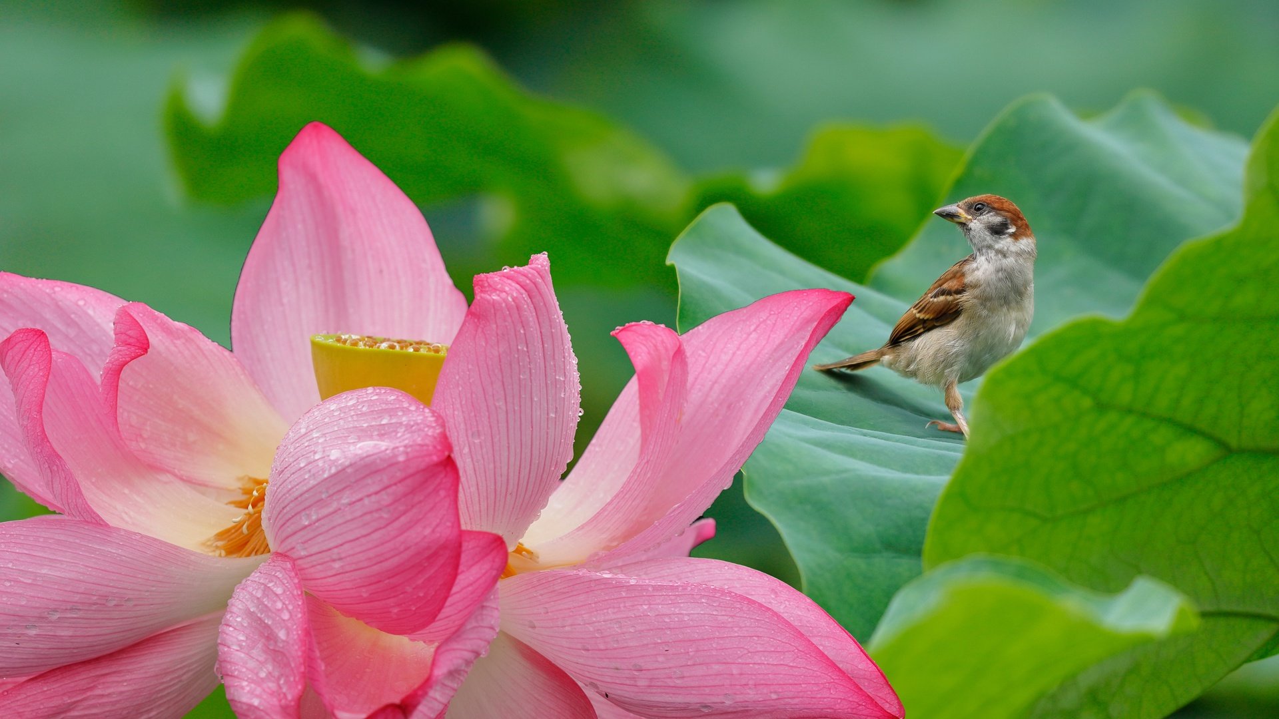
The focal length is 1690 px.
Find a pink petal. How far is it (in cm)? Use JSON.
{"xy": [678, 646], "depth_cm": 50.3}
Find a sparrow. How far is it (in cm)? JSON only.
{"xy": [964, 307], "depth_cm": 59.5}
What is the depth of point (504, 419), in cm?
50.5
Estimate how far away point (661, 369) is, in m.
0.537
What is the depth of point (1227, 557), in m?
0.553
